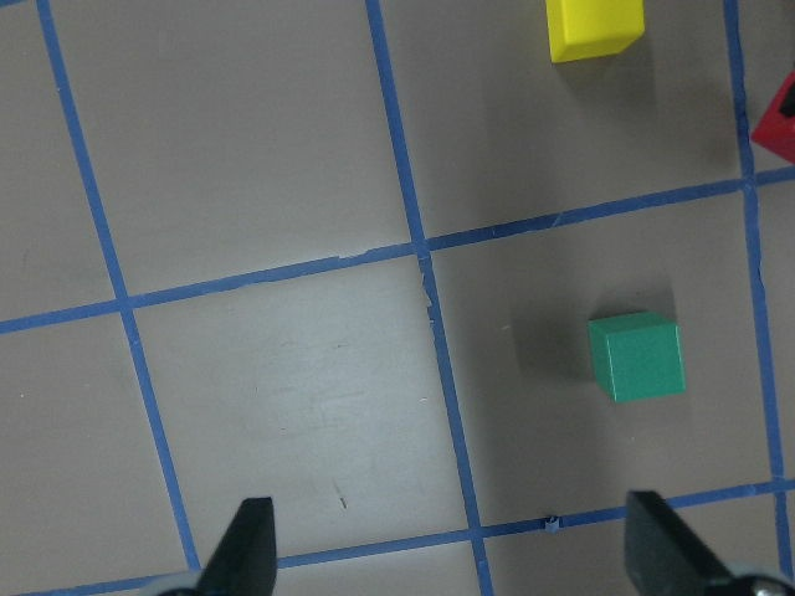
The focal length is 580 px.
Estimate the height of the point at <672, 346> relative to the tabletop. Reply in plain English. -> Measured up from the tabletop, the point at <672, 346> is at 1.9 in.
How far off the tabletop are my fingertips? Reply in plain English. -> The tool tip's height over the tabletop is 11.3 in.
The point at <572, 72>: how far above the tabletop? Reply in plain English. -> Relative to the tabletop, the height of the point at <572, 72> is 0.0 in.
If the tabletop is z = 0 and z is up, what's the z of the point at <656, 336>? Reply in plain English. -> Relative to the tabletop, the height of the point at <656, 336> is 1.9 in.
